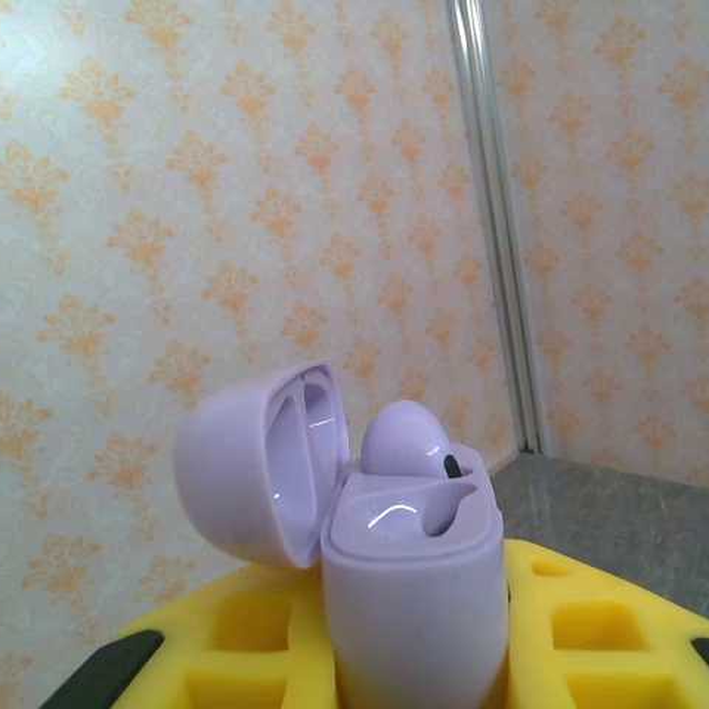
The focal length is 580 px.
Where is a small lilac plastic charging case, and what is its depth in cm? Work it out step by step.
Location: (406, 545)
Opposite edges: (245, 383), (499, 683)
Size in the image = sqrt((499 - 245)**2 + (683 - 383)**2) = 393 px
True size ~ 4.2 cm
Depth = focal length * true size / size in the image = 580 * 4.2 / 393 = 6.2 cm
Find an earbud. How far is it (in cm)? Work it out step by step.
Location: (406, 442)
Opposite edges: (365, 436), (449, 440)
Size in the image = sqrt((449 - 365)**2 + (440 - 436)**2) = 84 px
True size ~ 1.2 cm
Depth = focal length * true size / size in the image = 580 * 1.2 / 84 = 8.3 cm
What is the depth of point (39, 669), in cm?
47.3
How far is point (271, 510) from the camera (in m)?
0.057
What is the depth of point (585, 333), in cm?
81.7
